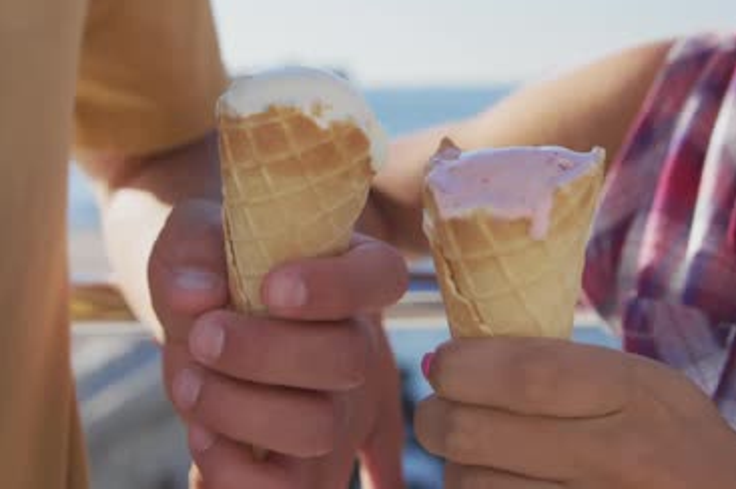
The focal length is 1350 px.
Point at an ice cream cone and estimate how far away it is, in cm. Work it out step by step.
Location: (291, 175)
Opposite edges: (247, 311), (323, 73)
Size in the image = √((323 − 247)² + (311 − 73)²) = 250 px
Real size ≈ 9.0 cm
Distance from the camera = focal length × real size / size in the image = 1350 × 9.0 / 250 = 48.6 cm
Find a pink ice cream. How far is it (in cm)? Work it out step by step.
Location: (506, 181)
Opposite edges: (428, 185), (594, 167)
Size in the image = √((594 − 428)² + (185 − 167)²) = 167 px
Real size ≈ 5.8 cm
Distance from the camera = focal length × real size / size in the image = 1350 × 5.8 / 167 = 46.9 cm
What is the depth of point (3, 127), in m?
0.52
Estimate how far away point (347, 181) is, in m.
0.49
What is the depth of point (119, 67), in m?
0.65
